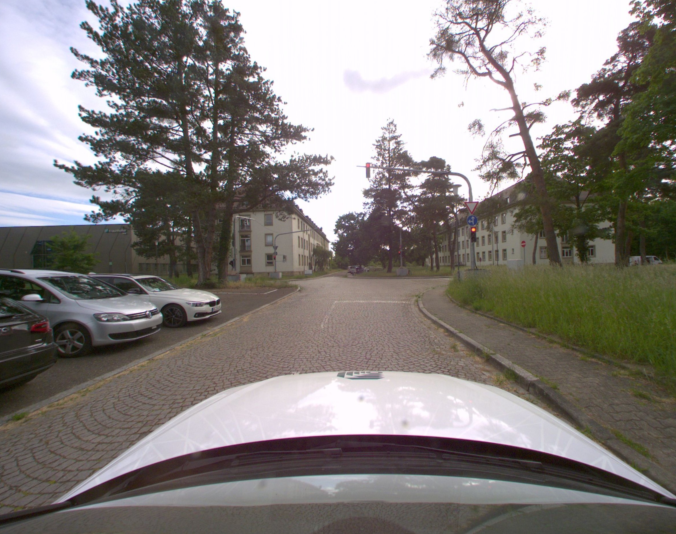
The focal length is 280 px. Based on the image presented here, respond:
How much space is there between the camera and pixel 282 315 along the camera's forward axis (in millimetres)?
9430

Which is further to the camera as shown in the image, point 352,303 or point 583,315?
point 352,303

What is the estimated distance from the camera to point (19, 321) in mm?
3683

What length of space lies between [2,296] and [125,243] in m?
57.8

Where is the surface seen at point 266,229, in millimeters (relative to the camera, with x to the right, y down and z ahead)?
(-12277, -6528, 49671)

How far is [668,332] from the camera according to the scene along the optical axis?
9.93 ft

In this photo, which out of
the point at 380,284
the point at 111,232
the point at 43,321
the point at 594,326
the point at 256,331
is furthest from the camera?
the point at 111,232

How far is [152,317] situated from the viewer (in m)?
6.37

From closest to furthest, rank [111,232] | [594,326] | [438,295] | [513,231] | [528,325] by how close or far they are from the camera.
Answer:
[594,326] → [528,325] → [438,295] → [513,231] → [111,232]

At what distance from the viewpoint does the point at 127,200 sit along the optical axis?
18.3m

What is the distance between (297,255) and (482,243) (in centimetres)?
4178

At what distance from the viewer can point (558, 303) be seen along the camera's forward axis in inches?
217

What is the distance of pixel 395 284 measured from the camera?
74.2 ft

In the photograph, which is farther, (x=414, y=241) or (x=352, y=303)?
(x=414, y=241)

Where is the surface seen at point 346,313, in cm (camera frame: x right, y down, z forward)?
(29, 152, 919)

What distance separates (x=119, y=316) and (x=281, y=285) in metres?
15.6

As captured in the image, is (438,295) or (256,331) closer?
(256,331)

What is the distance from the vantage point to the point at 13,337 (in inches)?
141

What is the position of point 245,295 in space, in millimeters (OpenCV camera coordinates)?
(-5328, 1644, 16573)

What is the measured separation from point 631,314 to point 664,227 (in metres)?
89.2

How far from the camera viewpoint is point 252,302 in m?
13.5

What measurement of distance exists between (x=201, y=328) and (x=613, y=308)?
923cm

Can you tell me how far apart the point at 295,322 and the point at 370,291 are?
9652 millimetres
